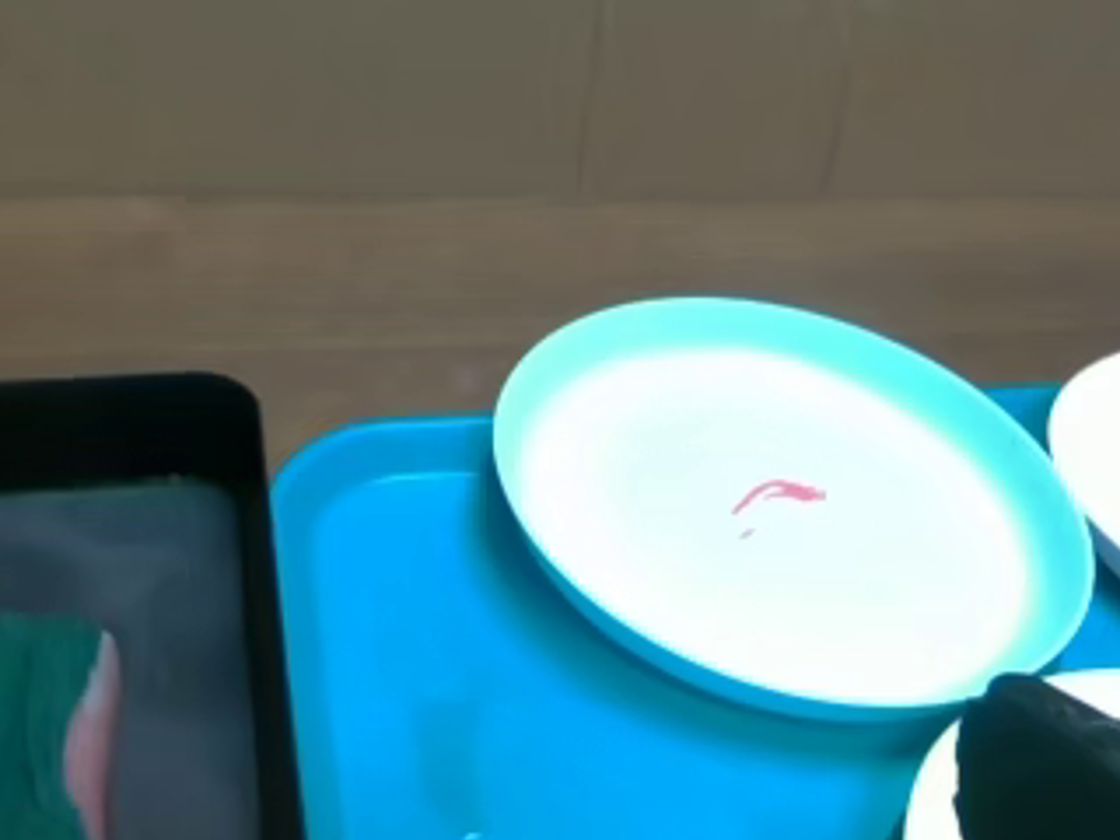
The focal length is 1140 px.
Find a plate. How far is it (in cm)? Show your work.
Pixel: (803, 523)
Endpoints: (501, 395), (1076, 625)
Apparent size = sqrt((1076 - 501)^2 + (625 - 395)^2) = 619 px
Actual size ≈ 18.2 cm
Depth = focal length * actual size / apparent size = 1140 * 18.2 / 619 = 33.5 cm
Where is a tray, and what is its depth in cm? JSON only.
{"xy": [554, 803], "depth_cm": 28.5}
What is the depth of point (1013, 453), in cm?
38.0
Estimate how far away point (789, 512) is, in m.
0.373
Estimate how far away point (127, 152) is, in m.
0.602
